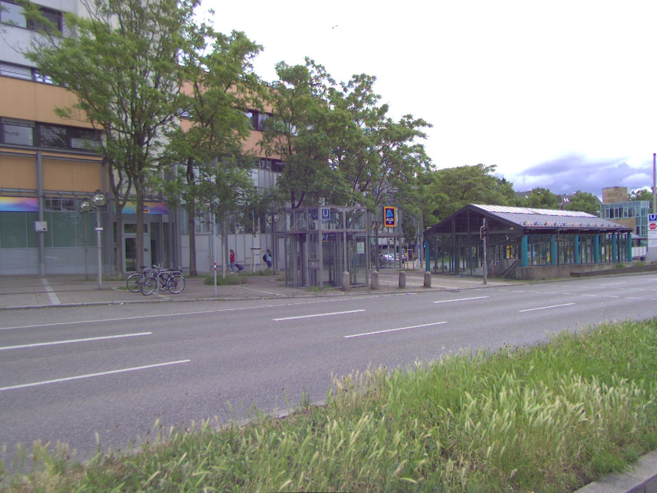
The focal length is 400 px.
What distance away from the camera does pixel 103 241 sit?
81.1 ft

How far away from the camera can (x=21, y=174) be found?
22396mm

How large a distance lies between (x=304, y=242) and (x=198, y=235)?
44.7 feet

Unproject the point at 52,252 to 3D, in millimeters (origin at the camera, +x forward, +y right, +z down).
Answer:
(23329, -16235, 323)

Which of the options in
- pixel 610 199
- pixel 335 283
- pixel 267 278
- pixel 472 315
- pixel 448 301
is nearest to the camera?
pixel 472 315

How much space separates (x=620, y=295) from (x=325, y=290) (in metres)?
10.2

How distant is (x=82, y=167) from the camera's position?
24.2 metres

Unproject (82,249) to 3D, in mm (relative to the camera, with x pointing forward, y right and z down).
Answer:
(20030, -12390, 127)

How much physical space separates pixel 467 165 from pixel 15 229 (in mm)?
33797

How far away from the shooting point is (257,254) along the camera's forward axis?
30.4 meters

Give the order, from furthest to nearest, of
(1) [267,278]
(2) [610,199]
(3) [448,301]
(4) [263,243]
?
(2) [610,199] → (4) [263,243] → (1) [267,278] → (3) [448,301]

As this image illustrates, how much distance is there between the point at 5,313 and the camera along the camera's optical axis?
442 inches

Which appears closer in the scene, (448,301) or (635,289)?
(448,301)

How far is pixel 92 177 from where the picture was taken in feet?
80.7

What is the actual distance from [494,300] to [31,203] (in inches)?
889

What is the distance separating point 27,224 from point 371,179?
23.7 metres

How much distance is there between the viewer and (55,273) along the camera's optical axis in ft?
71.8

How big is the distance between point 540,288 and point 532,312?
7.48m

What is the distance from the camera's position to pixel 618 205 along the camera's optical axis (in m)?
66.5

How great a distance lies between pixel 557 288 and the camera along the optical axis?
16.8 meters

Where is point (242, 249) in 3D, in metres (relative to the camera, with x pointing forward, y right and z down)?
(29.79, -6.41, 0.18)

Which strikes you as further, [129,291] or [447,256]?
[447,256]

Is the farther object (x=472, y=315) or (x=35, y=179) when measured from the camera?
(x=35, y=179)
